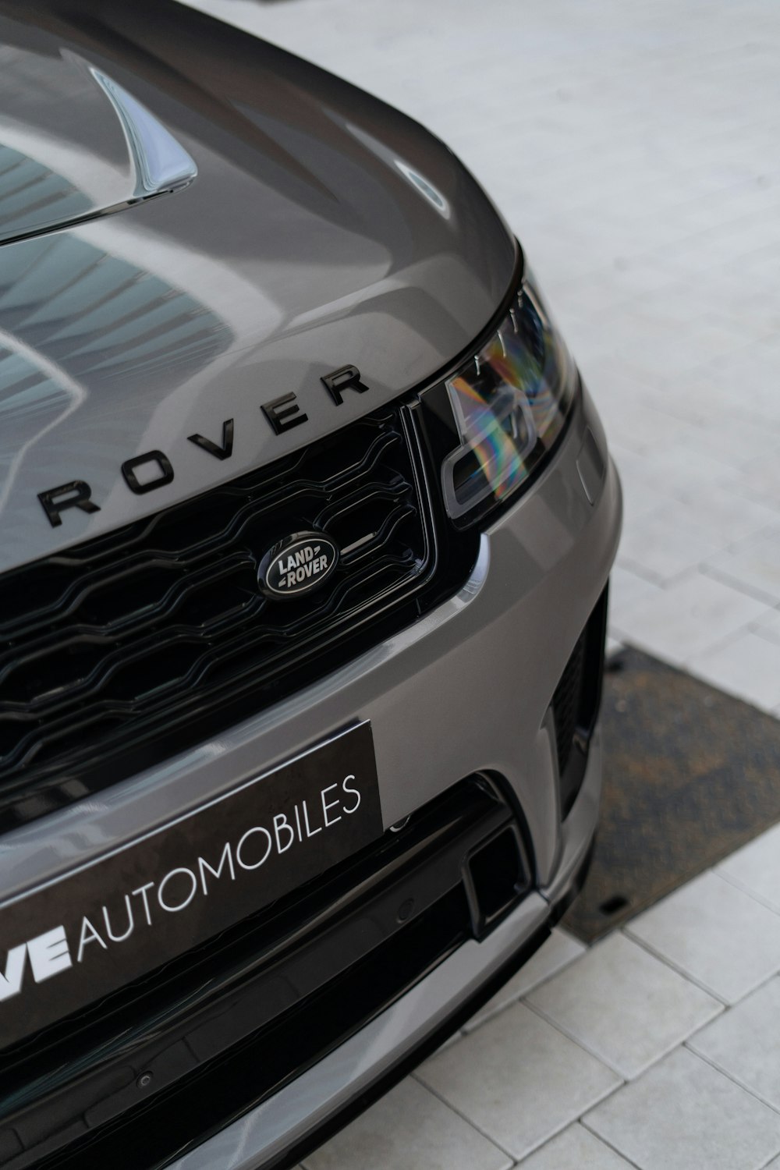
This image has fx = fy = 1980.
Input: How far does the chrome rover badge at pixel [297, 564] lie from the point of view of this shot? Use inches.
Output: Its depth is about 95.9 in.
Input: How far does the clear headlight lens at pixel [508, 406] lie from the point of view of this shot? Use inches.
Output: Its depth is about 105.7 in.
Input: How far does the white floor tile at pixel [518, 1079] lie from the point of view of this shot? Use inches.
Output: Its depth is about 120.3 in.
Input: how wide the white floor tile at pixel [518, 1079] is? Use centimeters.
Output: 30.7 cm
